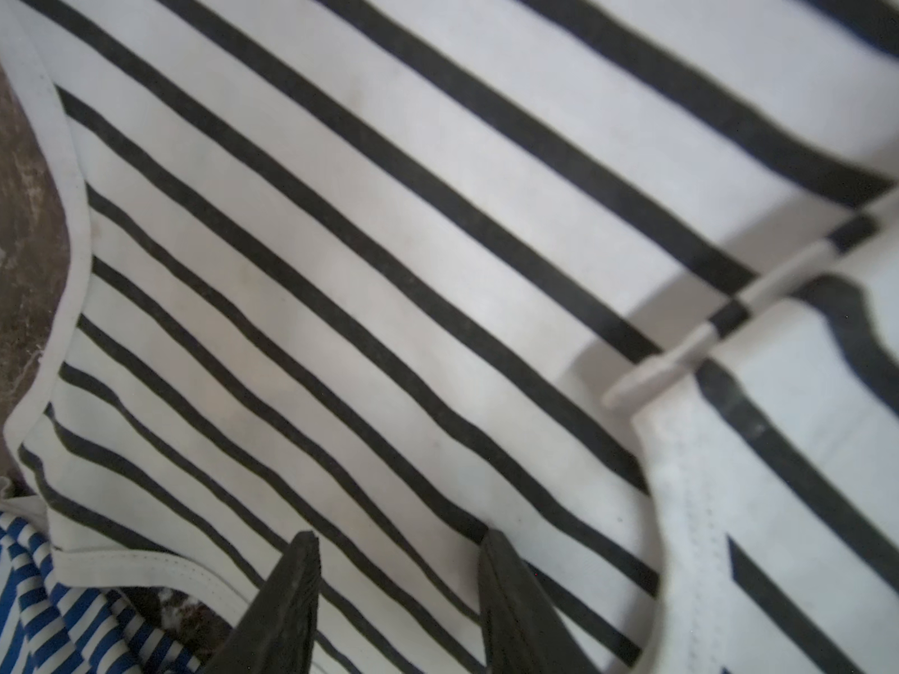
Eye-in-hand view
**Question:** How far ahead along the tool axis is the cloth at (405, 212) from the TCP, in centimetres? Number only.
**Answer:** 2.2

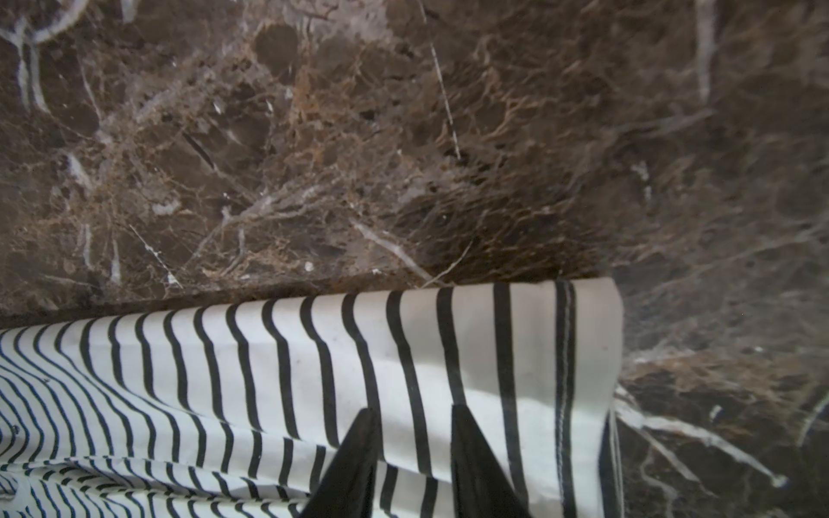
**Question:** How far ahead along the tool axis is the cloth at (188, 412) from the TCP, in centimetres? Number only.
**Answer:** 3.0

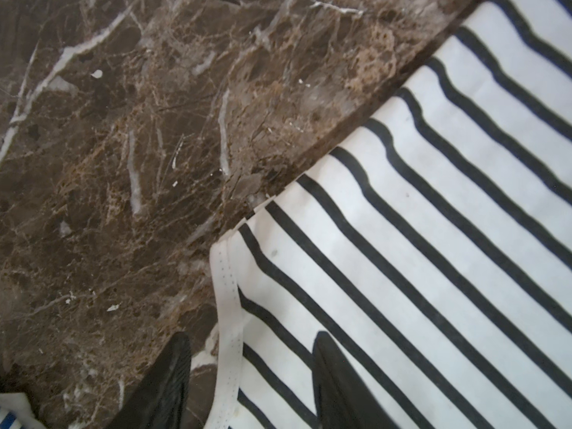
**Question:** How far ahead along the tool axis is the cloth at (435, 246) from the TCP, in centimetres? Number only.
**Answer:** 3.0

